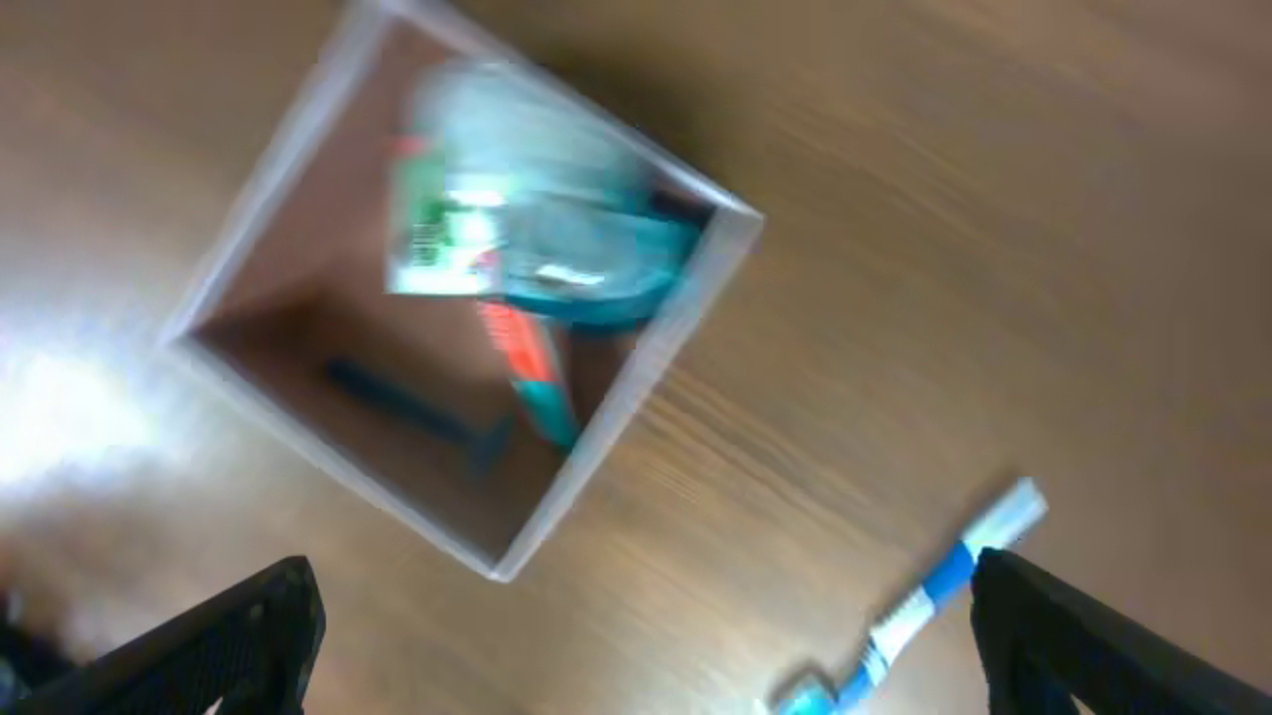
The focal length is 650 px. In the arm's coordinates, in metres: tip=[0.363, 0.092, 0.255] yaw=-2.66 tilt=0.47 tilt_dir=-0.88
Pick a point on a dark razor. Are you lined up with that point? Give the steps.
Dark razor: at (430, 410)
Going straight down, the gripper lands at: (683, 430)
Gap right in the image ≈ -0.147 m
Gap up in the image ≈ 0.009 m
Image right, in the arm's axes = (cos(yaw), sin(yaw)) = (cos(-2.66), sin(-2.66)) = (-0.886, -0.463)
Image up, in the arm's axes = (-sin(yaw), cos(yaw)) = (0.463, -0.886)
Move = gap right × image right + gap up × image up = -0.147 × (-0.886, -0.463) + 0.009 × (0.463, -0.886) = (0.134, 0.060) m
New position = tip + move = (0.363, 0.092) + (0.134, 0.060) = (0.497, 0.152) m
Length of the move = √(0.134² + 0.060²) = 0.147 m
Lined up (within 0.02 m)? 0.147 ≥ 0.02, so no
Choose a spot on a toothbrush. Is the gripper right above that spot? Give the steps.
Toothbrush: at (925, 600)
Going straight down, the gripper lands at: (683, 430)
Gap right in the image ≈ 0.130 m
Gap up in the image ≈ -0.090 m
Image right, in the arm's axes = (cos(yaw), sin(yaw)) = (cos(-2.66), sin(-2.66)) = (-0.886, -0.463)
Image up, in the arm's axes = (-sin(yaw), cos(yaw)) = (0.463, -0.886)
Move = gap right × image right + gap up × image up = 0.130 × (-0.886, -0.463) + (-0.090) × (0.463, -0.886) = (-0.157, 0.020) m
New position = tip + move = (0.363, 0.092) + (-0.157, 0.020) = (0.206, 0.112) m
Length of the move = √((-0.157)² + 0.020²) = 0.158 m
Lined up (within 0.02 m)? 0.158 ≥ 0.02, so no
